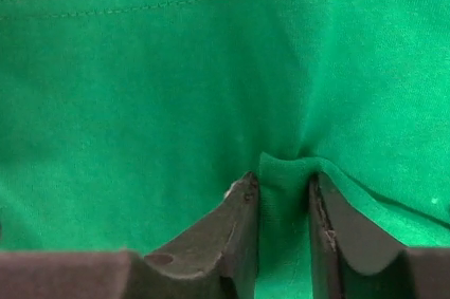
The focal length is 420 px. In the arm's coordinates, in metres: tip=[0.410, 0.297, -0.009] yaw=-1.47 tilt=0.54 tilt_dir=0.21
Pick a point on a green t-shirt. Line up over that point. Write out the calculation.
Green t-shirt: at (393, 27)
Going straight down, the gripper lands at: (279, 181)
Error right in the picture ≈ 0.037 m
Error up in the picture ≈ 0.054 m
Picture right, in the arm's axes = (cos(yaw), sin(yaw)) = (cos(-1.47), sin(-1.47)) = (0.101, -0.995)
Picture up, in the arm's axes = (-sin(yaw), cos(yaw)) = (0.995, 0.101)
Move = error right · picture right + error up · picture up = 0.037 · (0.101, -0.995) + 0.054 · (0.995, 0.101) = (0.057, -0.031) m
Goal = tip + move = (0.410, 0.297) + (0.057, -0.031) = (0.467, 0.266) m
Length of the move = √(0.057² + (-0.031)²) = 0.065 m
Lined up already (within 0.02 m)? 0.065 ≥ 0.02, so no
